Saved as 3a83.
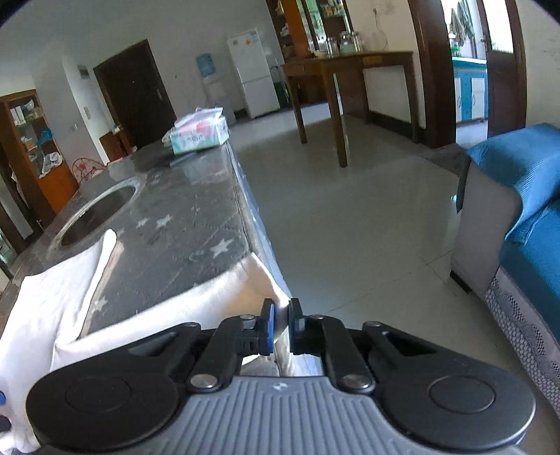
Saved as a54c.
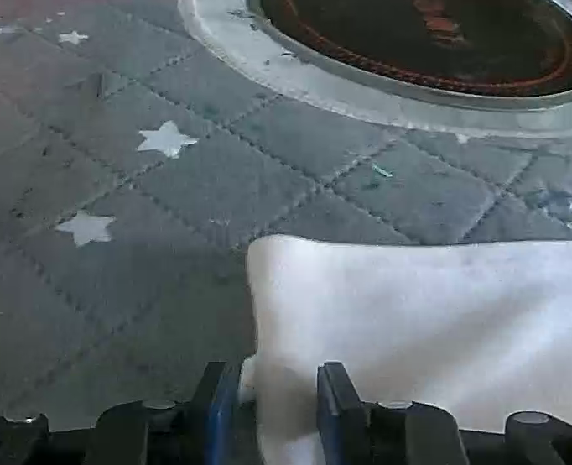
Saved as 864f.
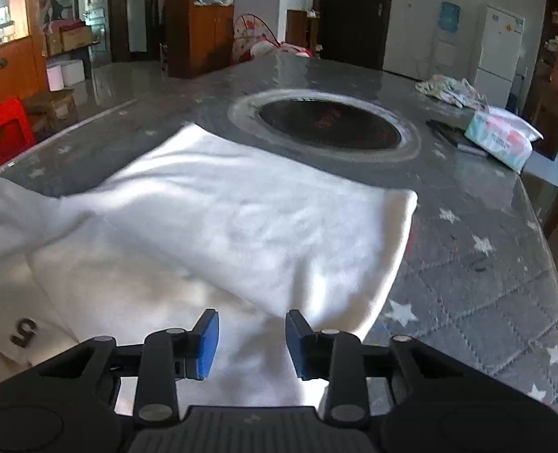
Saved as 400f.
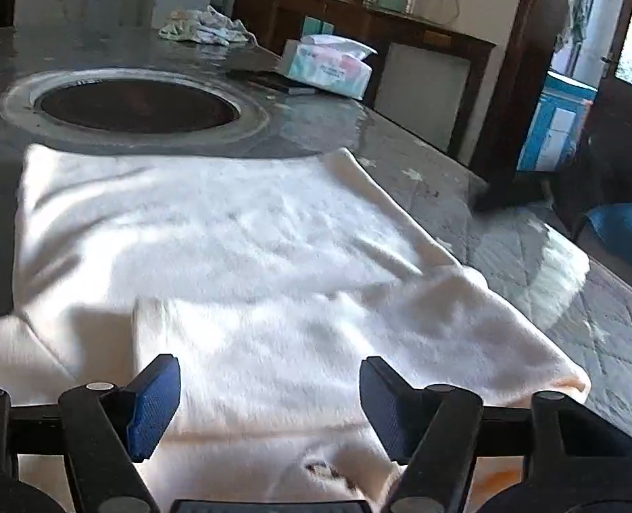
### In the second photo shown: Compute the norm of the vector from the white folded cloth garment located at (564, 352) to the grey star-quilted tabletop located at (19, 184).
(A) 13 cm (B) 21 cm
(B)

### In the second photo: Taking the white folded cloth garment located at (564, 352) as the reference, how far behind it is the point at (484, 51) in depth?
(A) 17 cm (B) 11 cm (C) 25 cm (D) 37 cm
(A)

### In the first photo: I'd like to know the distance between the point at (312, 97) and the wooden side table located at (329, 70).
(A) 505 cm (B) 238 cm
(B)

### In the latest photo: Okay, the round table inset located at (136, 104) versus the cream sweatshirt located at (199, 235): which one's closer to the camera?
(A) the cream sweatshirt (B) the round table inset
(A)

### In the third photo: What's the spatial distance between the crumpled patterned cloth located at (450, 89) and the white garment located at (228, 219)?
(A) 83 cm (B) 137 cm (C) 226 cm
(A)

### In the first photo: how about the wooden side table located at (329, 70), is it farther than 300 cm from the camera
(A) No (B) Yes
(A)

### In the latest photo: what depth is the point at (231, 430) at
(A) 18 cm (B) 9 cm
(A)

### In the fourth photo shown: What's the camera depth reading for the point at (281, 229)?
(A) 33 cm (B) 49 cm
(A)

